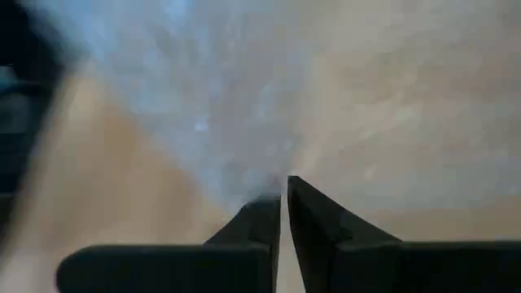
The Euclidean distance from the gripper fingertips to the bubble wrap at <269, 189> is 0.017 m.
